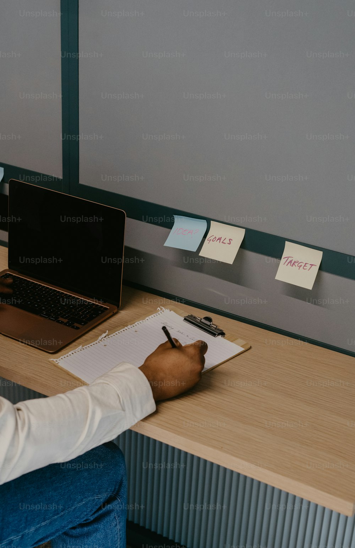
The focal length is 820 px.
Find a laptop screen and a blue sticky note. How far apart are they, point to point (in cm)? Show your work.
Laptop screen: pixel (66, 241), depth ≈ 156.1 cm
Blue sticky note: pixel (186, 233), depth ≈ 154.1 cm
Gap in the image plane ≈ 22.8 cm
Depth gap = 156.1 - 154.1 = 2.0 cm
Straight-line distance = √(gap in the image plane² + depth gap²) = √(22.8² + 2.0²) = 22.9 cm
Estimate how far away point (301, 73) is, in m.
1.361
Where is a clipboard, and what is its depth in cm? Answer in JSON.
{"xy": [116, 341], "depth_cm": 144.5}
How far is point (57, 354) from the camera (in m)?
1.406
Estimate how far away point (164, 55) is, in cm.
147.1
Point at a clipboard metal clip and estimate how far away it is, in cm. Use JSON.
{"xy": [205, 325], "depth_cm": 149.6}
